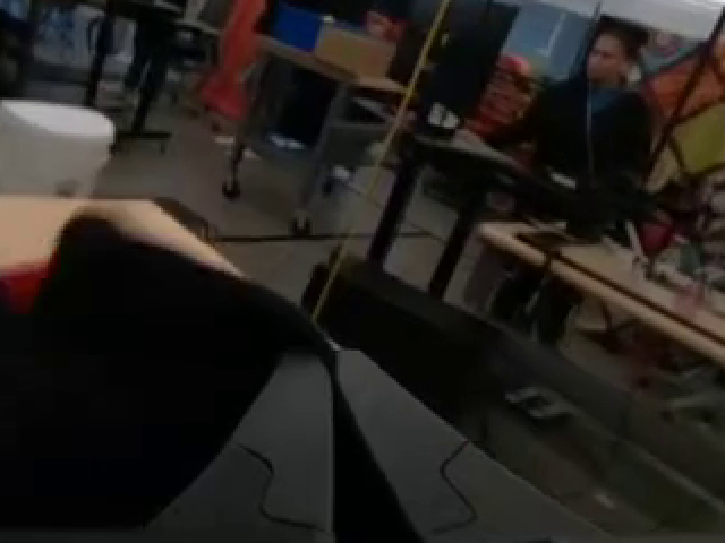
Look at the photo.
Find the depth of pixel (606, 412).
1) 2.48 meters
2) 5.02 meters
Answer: 1
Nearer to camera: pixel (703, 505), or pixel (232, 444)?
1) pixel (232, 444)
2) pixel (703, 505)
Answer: 1
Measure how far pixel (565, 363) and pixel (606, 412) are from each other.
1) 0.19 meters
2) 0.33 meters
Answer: 1
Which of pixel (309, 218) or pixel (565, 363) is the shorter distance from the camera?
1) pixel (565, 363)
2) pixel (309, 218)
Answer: 1
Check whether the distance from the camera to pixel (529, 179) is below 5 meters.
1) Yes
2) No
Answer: 1
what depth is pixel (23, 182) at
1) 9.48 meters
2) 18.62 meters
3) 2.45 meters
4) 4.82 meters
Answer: 3
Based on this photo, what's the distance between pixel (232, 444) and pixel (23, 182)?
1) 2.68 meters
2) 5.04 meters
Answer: 1
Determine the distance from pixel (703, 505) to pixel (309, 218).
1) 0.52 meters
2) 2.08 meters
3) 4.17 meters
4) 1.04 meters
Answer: 2
